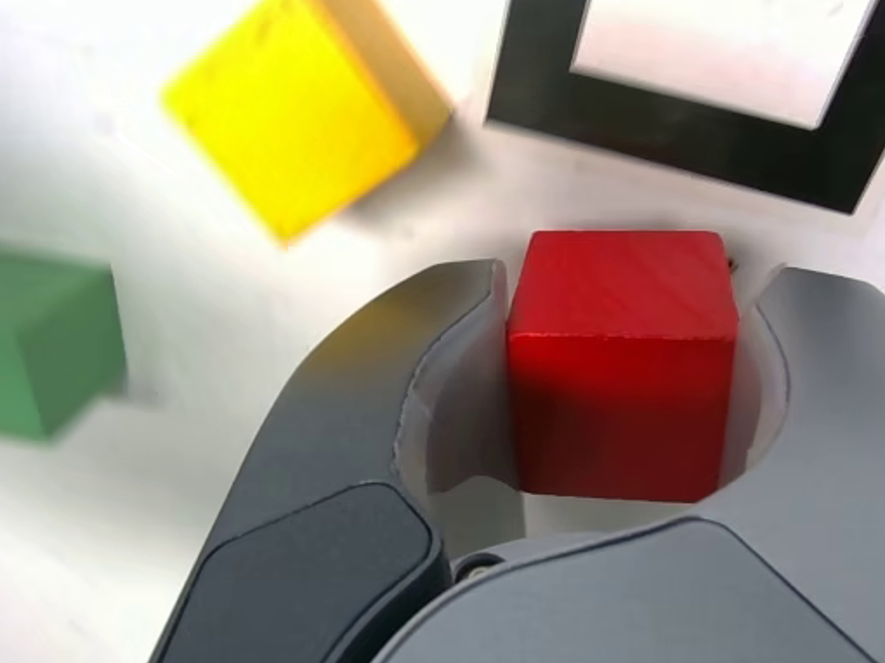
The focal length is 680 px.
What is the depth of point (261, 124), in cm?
13.7
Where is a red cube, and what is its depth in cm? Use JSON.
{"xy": [622, 358], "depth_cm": 11.5}
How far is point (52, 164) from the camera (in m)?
0.19
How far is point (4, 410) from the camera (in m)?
0.18
